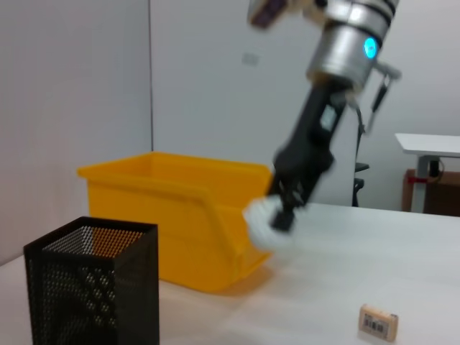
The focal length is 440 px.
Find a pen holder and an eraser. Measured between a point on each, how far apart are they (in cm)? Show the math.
Pen holder: pixel (91, 269), depth: about 30.2 cm
Eraser: pixel (377, 323), depth: about 39.3 cm
Difference in the image plane: about 23.7 cm
Depth difference = 39.3 - 30.2 = 9.1 cm
Distance = sqrt(difference in the image plane^2 + depth difference^2) = sqrt(23.7^2 + 9.1^2) = 25.4 cm
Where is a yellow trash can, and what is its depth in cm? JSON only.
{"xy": [195, 198], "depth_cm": 43.8}
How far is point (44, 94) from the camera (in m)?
0.583
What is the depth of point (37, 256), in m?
0.310
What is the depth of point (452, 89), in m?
2.452
